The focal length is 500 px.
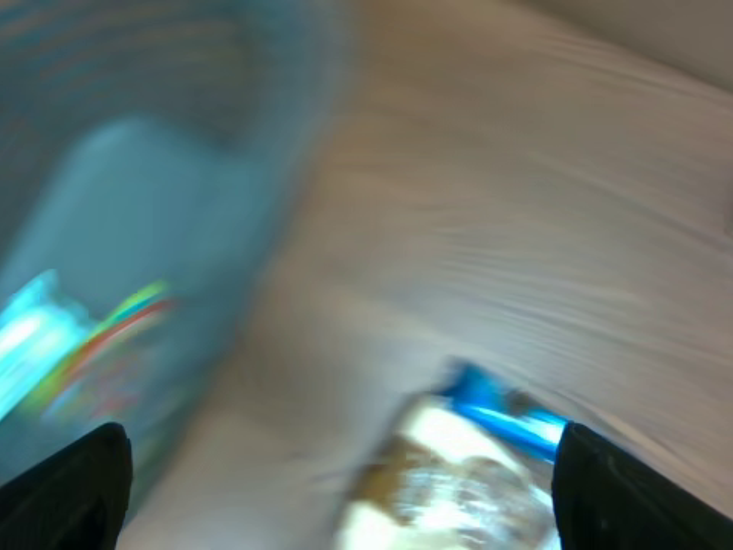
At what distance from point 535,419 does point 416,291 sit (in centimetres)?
16.1

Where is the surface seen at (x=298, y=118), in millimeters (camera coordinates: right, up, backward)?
(-74, 169, -533)

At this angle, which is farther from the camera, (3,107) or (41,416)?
(41,416)

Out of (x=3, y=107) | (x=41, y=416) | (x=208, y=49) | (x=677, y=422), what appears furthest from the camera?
(x=208, y=49)

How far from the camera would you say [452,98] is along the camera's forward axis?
54.7 centimetres

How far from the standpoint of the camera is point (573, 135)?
1.792ft

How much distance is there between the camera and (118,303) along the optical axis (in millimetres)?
454

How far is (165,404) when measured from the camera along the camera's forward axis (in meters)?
0.441

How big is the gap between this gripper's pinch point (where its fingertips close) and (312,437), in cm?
39.8

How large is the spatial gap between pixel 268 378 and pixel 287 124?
26.8 cm

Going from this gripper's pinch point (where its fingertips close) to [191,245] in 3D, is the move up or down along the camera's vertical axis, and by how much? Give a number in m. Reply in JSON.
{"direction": "up", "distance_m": 0.063}

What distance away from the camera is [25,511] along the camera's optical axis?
0.201 feet

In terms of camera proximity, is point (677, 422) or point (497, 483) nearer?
point (497, 483)

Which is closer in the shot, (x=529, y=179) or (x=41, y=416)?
(x=41, y=416)

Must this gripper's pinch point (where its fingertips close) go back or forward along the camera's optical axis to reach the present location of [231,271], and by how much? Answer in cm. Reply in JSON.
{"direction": "forward", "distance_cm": 37.1}

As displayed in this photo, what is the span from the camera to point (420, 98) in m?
0.545

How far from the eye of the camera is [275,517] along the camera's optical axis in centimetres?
45.6

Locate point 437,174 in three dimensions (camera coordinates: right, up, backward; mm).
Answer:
(74, 105, -529)

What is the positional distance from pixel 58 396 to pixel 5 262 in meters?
0.141

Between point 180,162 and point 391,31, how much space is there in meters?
0.278

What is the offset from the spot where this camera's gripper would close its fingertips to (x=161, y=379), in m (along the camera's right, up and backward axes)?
(-0.182, -0.062, -0.348)

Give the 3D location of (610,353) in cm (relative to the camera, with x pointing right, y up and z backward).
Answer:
(23.9, -7.8, -50.3)

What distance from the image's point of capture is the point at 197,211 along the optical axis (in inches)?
18.71

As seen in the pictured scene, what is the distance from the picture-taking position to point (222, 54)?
21.38 inches

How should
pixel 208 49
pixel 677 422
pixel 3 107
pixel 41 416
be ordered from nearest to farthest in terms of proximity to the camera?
pixel 3 107 → pixel 41 416 → pixel 677 422 → pixel 208 49

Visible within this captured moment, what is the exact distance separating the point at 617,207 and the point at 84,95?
0.548 metres

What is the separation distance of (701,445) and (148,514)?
1.738ft
